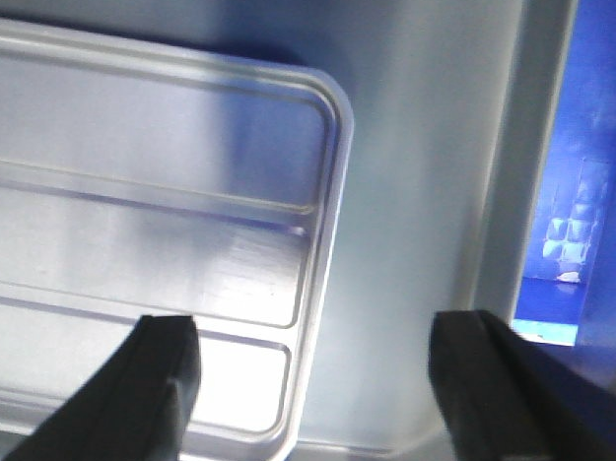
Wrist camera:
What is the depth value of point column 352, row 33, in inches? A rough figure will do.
Roughly 6 inches from the viewpoint.
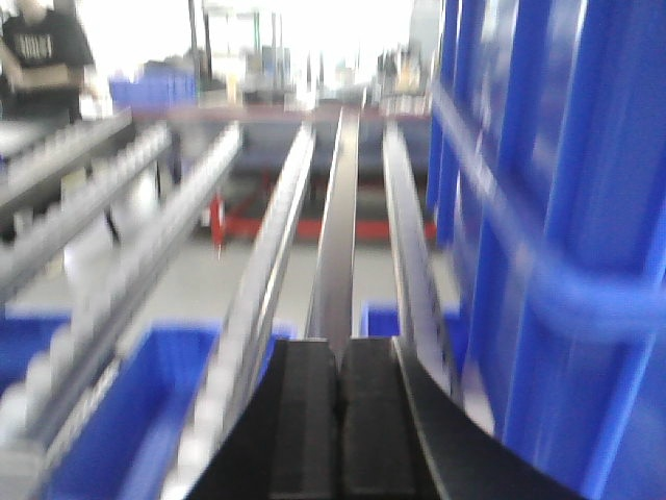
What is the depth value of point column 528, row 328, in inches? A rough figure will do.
Roughly 11 inches from the viewpoint.
